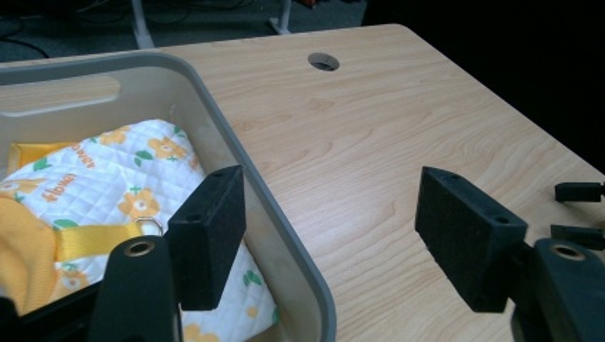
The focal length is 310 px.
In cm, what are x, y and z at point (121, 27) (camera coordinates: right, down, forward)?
(-87.3, -69.5, 148.4)

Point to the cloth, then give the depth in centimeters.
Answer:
[107,171], 23.4 centimeters

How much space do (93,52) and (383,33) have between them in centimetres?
133.3

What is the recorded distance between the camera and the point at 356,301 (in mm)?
249

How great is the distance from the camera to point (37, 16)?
139.9cm

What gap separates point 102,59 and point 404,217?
0.30 metres

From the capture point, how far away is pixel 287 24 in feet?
5.70

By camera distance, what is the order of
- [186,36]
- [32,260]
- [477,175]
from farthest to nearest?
[186,36]
[477,175]
[32,260]

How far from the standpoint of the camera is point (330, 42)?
0.51 m

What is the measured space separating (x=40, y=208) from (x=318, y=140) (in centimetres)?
25.4

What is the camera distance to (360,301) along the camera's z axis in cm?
25.0

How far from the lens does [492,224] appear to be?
68mm

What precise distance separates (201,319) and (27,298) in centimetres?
9.4

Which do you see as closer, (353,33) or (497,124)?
(497,124)

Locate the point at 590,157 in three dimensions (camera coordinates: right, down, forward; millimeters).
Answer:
(693, -34, 742)

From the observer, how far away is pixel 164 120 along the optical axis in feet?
0.95

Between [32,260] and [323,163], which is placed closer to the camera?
[32,260]

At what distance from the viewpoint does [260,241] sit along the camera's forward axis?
213mm
